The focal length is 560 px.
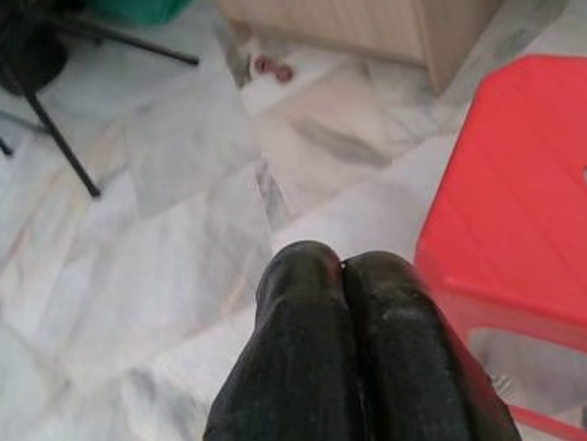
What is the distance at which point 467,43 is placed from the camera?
3.715 ft

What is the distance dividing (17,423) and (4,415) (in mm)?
46

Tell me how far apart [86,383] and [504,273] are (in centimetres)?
94.7

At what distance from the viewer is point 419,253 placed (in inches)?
19.34

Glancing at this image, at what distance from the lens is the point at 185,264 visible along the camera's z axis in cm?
116.1

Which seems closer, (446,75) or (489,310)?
(489,310)

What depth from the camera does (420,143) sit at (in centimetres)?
109.2

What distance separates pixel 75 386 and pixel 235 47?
89.9 cm

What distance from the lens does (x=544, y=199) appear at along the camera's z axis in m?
0.465

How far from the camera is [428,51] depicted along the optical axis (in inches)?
40.82

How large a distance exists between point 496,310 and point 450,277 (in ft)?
0.147

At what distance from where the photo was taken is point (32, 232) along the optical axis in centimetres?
141.3

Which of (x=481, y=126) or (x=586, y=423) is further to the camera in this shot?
(x=586, y=423)

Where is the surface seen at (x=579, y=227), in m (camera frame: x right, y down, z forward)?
(0.231, 0.006, 0.442)

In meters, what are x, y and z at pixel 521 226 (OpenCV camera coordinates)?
(0.190, 0.005, 0.460)

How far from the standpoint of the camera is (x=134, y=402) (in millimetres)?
1052

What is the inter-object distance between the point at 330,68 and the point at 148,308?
672 millimetres

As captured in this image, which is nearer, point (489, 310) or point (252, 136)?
point (489, 310)

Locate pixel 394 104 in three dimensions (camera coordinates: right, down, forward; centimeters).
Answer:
(21.0, -24.3, 116.5)

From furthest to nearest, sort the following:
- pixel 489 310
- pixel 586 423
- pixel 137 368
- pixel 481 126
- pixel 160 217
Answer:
pixel 160 217, pixel 137 368, pixel 586 423, pixel 481 126, pixel 489 310

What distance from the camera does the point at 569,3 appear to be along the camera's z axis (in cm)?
113.0

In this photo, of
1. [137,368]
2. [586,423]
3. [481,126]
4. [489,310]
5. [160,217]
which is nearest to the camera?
[489,310]

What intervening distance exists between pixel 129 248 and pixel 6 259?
39.6cm
